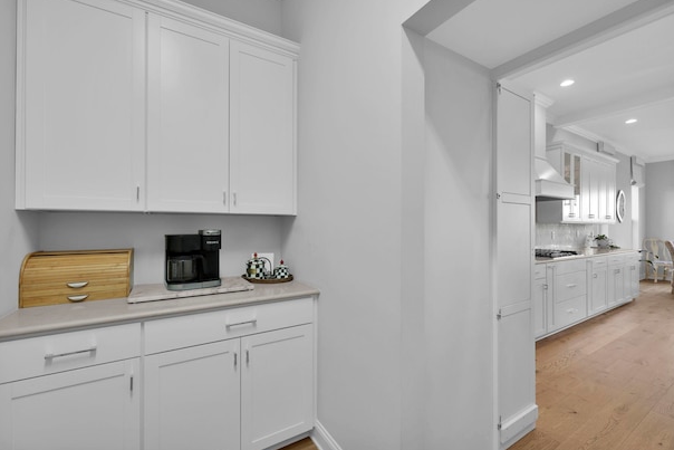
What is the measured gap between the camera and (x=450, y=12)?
114cm

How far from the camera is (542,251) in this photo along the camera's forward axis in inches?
161

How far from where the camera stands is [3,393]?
114 cm

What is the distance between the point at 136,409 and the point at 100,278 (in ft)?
2.24

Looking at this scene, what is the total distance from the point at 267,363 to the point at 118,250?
42.0 inches

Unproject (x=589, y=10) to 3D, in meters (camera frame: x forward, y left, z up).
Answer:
(1.33, -1.14, 0.97)

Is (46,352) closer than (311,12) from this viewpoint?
Yes

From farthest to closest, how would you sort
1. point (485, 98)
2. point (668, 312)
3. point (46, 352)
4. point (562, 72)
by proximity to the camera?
point (668, 312) > point (562, 72) > point (485, 98) > point (46, 352)

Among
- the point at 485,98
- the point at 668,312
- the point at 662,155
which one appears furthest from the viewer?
the point at 662,155

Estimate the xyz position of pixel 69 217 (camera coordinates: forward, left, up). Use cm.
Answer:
(172, 154, 5)

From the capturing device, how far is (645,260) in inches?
271

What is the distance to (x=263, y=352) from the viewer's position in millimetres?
1678

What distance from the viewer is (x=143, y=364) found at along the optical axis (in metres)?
1.39

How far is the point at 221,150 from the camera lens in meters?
1.85

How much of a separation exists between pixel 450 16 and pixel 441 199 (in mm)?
768

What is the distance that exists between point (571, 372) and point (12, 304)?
4.02 meters

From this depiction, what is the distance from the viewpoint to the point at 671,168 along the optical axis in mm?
6654

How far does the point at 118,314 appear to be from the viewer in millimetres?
1341

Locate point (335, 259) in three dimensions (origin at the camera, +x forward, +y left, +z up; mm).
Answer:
(1689, 9, -195)

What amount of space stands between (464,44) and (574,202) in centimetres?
413

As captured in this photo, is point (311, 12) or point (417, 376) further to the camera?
point (311, 12)

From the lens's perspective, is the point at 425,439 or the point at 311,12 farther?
the point at 311,12

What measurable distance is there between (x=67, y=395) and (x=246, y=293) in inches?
32.8
